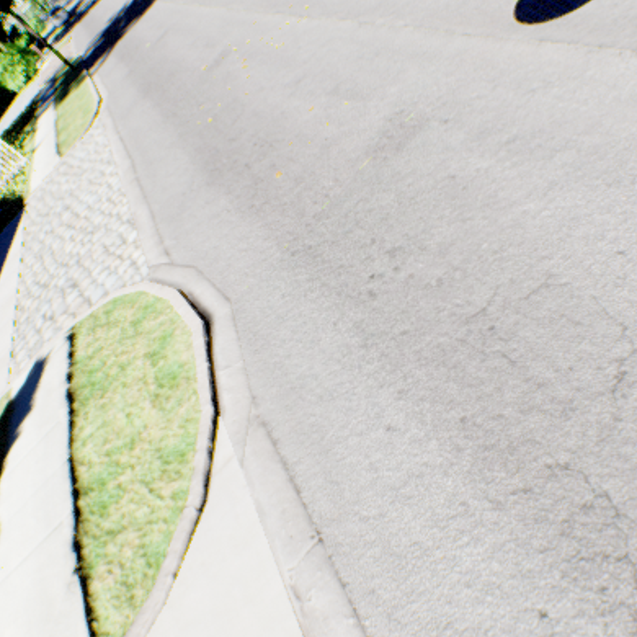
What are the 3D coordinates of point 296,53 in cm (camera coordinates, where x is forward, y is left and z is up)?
(920, 32, 451)

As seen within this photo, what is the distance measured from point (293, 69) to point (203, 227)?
3328 millimetres

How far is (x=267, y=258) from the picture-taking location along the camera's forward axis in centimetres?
603

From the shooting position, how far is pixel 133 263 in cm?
847

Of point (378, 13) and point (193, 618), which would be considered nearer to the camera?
point (193, 618)

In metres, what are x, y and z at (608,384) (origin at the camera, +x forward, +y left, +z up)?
(2.76, -1.64, -0.37)

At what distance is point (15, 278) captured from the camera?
41.5ft

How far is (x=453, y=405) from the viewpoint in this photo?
11.0 feet

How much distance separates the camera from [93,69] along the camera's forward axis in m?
25.2

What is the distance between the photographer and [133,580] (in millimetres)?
4298

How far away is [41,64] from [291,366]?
54621 millimetres

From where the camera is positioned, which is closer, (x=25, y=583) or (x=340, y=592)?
(x=340, y=592)

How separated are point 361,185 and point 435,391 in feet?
9.33

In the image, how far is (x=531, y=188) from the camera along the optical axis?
3.97m

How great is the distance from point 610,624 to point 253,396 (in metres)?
3.26

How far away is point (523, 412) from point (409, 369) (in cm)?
96

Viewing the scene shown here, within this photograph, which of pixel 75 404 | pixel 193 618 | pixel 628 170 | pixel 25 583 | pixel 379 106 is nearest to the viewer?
pixel 628 170

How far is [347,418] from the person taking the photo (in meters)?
3.89

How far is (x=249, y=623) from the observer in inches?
135

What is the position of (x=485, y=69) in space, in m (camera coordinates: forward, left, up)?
(5.30, -1.74, 2.55)

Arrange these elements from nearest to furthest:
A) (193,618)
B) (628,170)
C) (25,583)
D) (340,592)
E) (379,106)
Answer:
(340,592) < (628,170) < (193,618) < (25,583) < (379,106)

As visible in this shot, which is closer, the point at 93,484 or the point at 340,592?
the point at 340,592

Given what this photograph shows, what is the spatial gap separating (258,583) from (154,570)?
110 centimetres
